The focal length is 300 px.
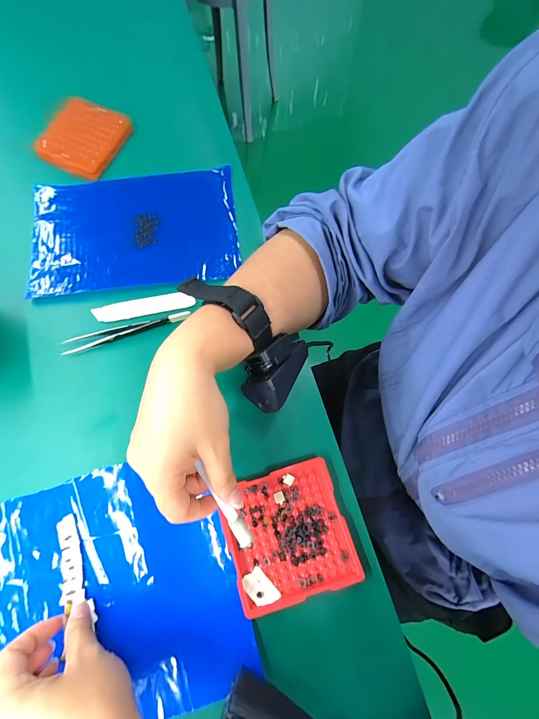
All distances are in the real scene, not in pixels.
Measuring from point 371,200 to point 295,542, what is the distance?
0.29 metres

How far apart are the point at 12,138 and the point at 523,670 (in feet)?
2.60

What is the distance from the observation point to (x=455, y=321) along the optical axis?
0.23m

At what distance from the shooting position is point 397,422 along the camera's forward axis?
1.020 ft

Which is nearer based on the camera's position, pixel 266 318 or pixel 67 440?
pixel 266 318

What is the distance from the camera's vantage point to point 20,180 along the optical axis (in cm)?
35.4

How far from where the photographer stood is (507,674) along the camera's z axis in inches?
11.42

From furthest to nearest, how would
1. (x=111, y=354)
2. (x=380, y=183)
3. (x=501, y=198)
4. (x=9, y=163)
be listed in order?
(x=9, y=163) → (x=111, y=354) → (x=380, y=183) → (x=501, y=198)

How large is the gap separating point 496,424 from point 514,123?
0.18m

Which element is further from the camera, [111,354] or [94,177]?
[94,177]

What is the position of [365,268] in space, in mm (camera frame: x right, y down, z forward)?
(83, -77, 268)

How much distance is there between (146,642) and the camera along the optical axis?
22.3cm

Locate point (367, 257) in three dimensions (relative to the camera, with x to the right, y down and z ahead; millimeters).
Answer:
(83, -85, 264)

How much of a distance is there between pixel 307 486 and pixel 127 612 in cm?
18.3

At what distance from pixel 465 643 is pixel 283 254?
0.49 metres

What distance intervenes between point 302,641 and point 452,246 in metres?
0.31

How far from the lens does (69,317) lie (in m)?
0.30

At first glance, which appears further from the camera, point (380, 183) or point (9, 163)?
point (9, 163)

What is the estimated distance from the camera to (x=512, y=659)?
0.29 m

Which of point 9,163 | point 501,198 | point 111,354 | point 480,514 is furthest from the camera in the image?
point 9,163

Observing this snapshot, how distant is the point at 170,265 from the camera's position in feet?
1.06

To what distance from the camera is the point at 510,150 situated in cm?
18.3

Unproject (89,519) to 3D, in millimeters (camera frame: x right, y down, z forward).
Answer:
(-158, 141, 247)
